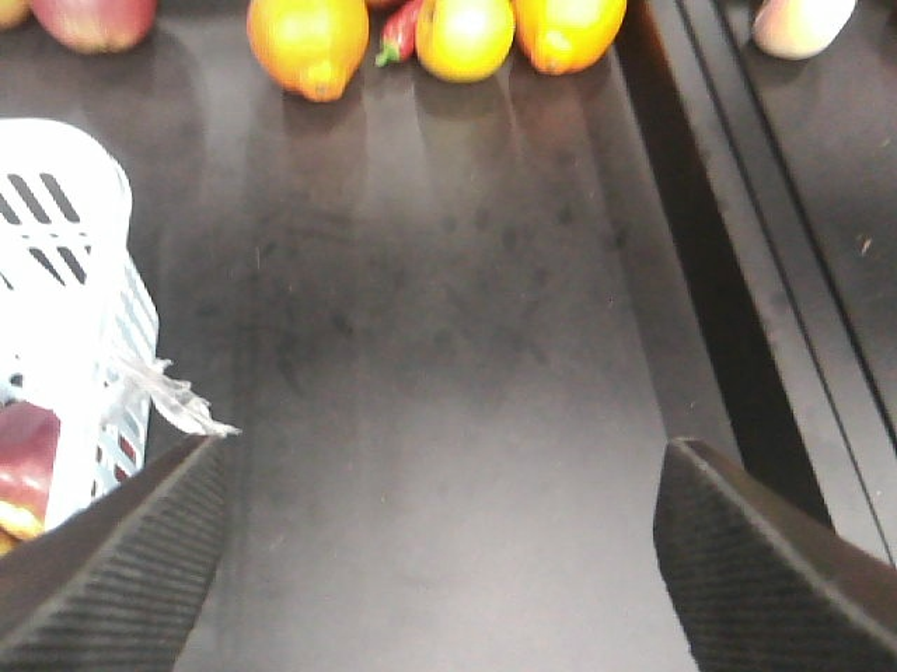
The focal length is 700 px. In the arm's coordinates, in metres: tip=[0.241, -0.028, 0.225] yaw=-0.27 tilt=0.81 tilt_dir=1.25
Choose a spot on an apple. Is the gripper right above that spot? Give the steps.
Apple: pixel (27, 469)
Spot straight below the gripper: (404, 591)
Error right in the picture ~ -0.190 m
Error up in the picture ~ 0.048 m
Picture right, in the arm's axes = (cos(yaw), sin(yaw)) = (cos(-0.27), sin(-0.27)) = (0.964, -0.267)
Picture up, in the arm's axes = (-sin(yaw), cos(yaw)) = (0.267, 0.964)
Move = error right * picture right + error up * picture up = -0.190 * (0.964, -0.267) + 0.048 * (0.267, 0.964) = (-0.170, 0.097) m
Target = tip + move = (0.241, -0.028) + (-0.170, 0.097) = (0.071, 0.069) m
Distance to move = sqrt((-0.170)**2 + 0.097**2) = 0.196 m
Lined up (within 0.02 m)? 0.196 >= 0.02, so no
